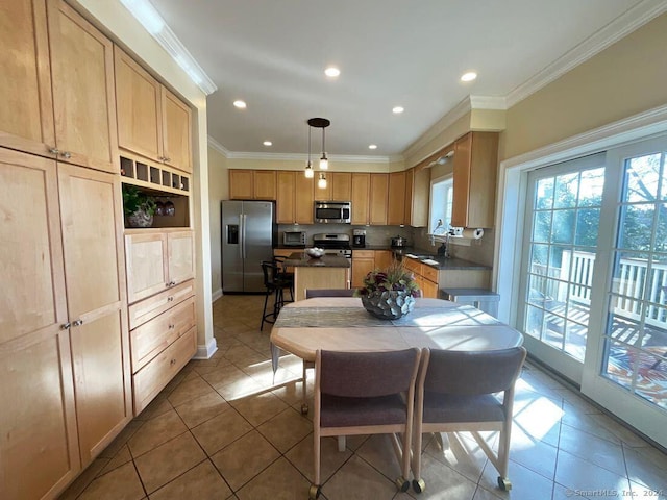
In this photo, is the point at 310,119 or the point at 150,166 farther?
the point at 310,119

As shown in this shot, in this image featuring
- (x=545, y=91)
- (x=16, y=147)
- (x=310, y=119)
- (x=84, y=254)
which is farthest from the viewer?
(x=310, y=119)

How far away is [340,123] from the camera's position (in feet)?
11.5

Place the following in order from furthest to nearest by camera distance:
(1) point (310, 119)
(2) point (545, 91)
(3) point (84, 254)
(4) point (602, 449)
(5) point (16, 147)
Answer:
(1) point (310, 119) > (2) point (545, 91) > (4) point (602, 449) > (3) point (84, 254) > (5) point (16, 147)

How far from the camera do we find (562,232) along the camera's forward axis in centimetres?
241

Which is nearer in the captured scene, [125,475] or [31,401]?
[31,401]

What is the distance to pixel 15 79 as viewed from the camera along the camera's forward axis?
1042 millimetres

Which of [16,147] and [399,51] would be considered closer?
[16,147]

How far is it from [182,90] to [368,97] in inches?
66.9

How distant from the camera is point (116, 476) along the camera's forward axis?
4.71 ft

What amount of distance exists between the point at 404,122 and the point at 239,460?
12.2ft

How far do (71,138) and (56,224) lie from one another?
1.38 feet

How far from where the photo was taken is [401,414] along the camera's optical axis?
52.2 inches

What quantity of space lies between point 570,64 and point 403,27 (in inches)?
53.8

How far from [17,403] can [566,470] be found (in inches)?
104

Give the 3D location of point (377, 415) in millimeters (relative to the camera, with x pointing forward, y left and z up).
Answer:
(1307, -213, -796)

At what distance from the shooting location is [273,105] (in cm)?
297

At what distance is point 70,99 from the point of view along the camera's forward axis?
128 centimetres

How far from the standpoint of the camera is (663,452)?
5.25 feet

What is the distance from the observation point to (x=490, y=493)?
4.47 feet

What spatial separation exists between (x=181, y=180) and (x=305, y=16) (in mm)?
1587

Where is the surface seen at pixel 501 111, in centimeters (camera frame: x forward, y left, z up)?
(279, -173, 142)

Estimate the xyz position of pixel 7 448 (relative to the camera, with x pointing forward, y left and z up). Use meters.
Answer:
(1.03, 1.23, -0.75)
